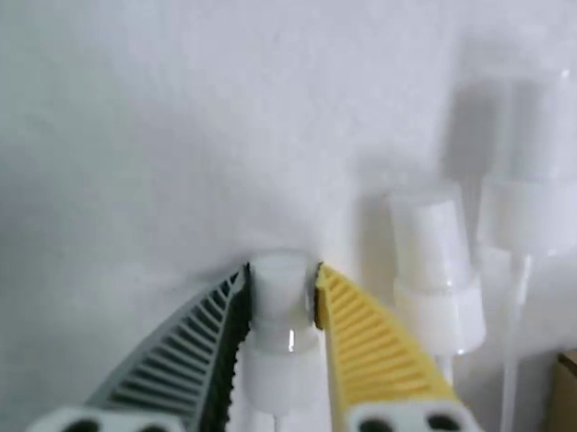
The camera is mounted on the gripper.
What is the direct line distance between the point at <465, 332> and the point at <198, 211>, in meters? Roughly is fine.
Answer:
0.09 meters
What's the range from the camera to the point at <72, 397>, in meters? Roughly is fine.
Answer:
0.15 meters
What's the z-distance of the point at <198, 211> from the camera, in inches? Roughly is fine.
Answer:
5 inches
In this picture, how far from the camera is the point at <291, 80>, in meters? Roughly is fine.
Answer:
0.12 meters
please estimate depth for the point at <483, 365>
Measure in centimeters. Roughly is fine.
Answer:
15 centimeters
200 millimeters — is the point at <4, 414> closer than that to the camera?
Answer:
yes
